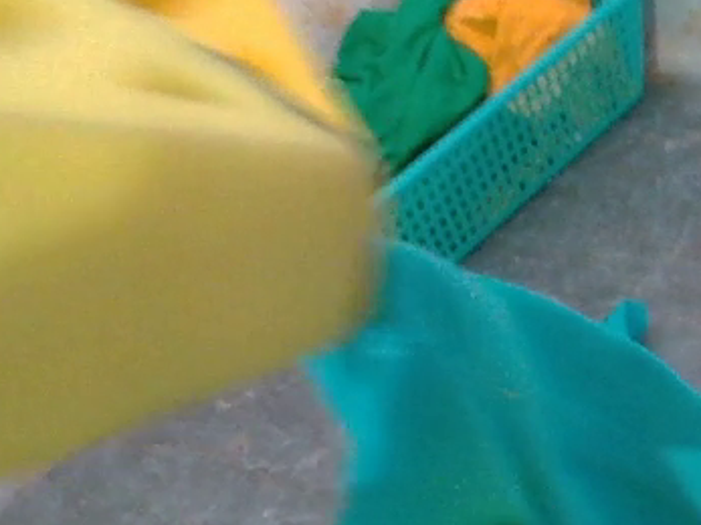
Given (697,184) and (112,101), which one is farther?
(697,184)

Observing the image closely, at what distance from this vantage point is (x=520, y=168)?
595 mm

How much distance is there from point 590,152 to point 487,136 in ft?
0.392

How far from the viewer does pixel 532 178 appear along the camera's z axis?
60.9 cm

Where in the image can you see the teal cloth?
(588, 423)

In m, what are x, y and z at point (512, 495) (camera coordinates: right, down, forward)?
(0.019, 0.028, 0.093)

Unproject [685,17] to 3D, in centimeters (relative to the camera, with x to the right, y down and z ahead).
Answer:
(26.2, -19.2, 62.3)

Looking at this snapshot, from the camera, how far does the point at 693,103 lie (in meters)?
0.611

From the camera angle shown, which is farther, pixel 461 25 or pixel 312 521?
pixel 461 25

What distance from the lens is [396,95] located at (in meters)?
0.649

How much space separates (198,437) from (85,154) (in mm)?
591

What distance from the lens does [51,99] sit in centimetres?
4.4

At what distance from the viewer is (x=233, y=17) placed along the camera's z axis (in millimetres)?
62

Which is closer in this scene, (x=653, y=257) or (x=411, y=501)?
(x=411, y=501)

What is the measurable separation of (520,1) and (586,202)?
172mm

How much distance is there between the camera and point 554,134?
0.599 metres

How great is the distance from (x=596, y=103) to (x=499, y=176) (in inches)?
4.05

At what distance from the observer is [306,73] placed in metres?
0.059
